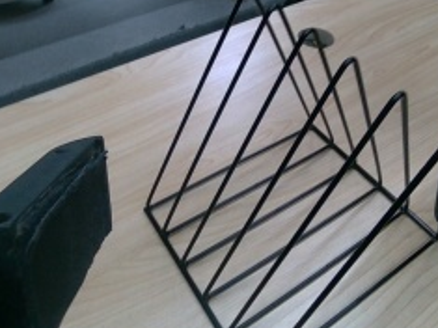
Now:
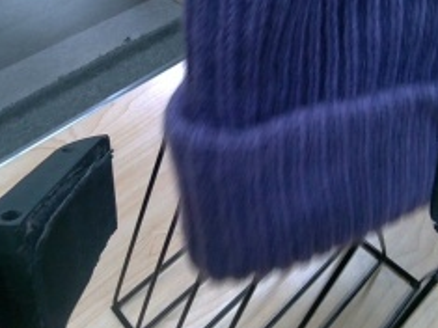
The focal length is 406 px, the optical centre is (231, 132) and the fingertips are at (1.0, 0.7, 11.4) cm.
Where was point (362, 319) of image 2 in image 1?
[375, 257]
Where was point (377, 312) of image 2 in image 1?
[389, 252]
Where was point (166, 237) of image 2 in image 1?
[191, 167]
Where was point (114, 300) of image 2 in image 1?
[147, 204]
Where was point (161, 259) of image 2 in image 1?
[185, 182]
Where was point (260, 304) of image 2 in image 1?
[276, 230]
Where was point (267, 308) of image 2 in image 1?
[284, 232]
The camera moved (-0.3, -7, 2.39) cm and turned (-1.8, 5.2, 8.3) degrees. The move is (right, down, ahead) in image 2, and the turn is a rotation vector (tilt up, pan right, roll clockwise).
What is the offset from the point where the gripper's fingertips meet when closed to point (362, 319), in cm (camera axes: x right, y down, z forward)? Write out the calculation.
Same point in image 1: (375, 257)
Lens distortion: small
With the camera's turn undone = (375, 257) rotated by (1.8, -5.2, -8.3) degrees = (349, 221)
Parallax in y = 221 − 319 = -98 px
Pixels from centre = 221 − 132 = 89 px
Depth = (focal length × move down − pixels from centre × move ahead) / parallax = (406 × (-7) − 89 × 2.39) / (-98) = (-2842 − 212.71) / (-98) = -3054.71 / (-98) = 31.2 cm
Right of the camera = (x − centre x) × depth / focal length = (362 − 231) × 31.2 / 406 = 10.1 cm
Down from the camera = (y − centre y) × depth / focal length = (319 − 132) × 31.2 / 406 = 14.4 cm
From the fingertips = (right, down, depth) − fingertips = (10.1, 14.4, 31.2) − (1.0, 0.7, 11.4) = (9.1, 13.7, 19.8) cm
Between the fingers? no
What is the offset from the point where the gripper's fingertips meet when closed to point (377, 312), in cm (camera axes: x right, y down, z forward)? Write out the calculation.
Same point in image 1: (389, 252)
Lens distortion: small
With the camera's turn undone = (389, 252) rotated by (1.8, -5.2, -8.3) degrees = (361, 214)
Parallax in y = 214 − 312 = -98 px
Pixels from centre = 214 − 132 = 82 px
Depth = (focal length × move down − pixels from centre × move ahead) / parallax = (406 × (-7) − 82 × 2.39) / (-98) = (-2842 − 195.98) / (-98) = -3037.98 / (-98) = 31.0 cm
Right of the camera = (x − centre x) × depth / focal length = (377 − 231) × 31.0 / 406 = 11.1 cm
Down from the camera = (y − centre y) × depth / focal length = (312 − 132) × 31.0 / 406 = 13.7 cm
From the fingertips = (right, down, depth) − fingertips = (11.1, 13.7, 31.0) − (1.0, 0.7, 11.4) = (10.1, 13.0, 19.6) cm
Between the fingers? no
